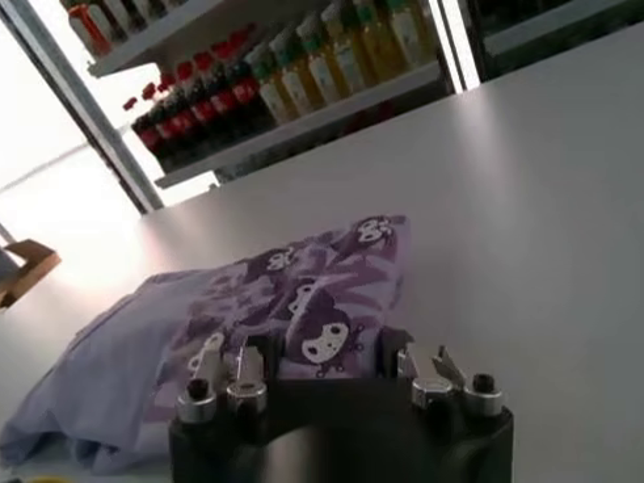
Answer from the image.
When pixel (569, 281) and pixel (215, 143) are compared by camera distance, the farther is pixel (215, 143).
When pixel (318, 33) and pixel (224, 126) are compared by camera distance, the farther is pixel (224, 126).
When pixel (615, 145) and pixel (509, 117) are compared by camera distance, the farther is pixel (509, 117).
Pixel (499, 234) appears at a camera distance of 258 mm.
Measured point to point, pixel (499, 234) and pixel (569, 281) are 60 mm apart.
The vector from pixel (318, 33) to pixel (215, 143) has a length of 420 mm.
